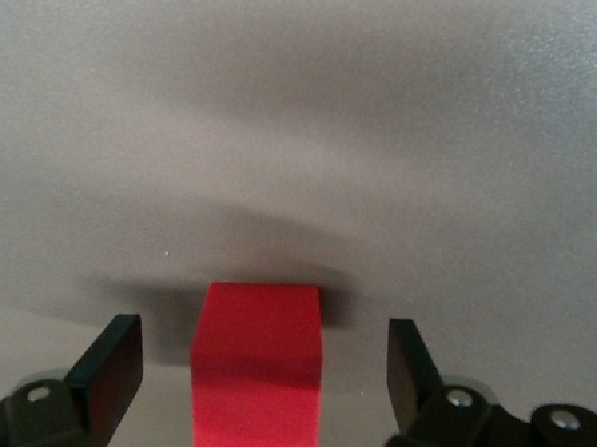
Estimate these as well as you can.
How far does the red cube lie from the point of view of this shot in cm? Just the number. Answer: 13.1
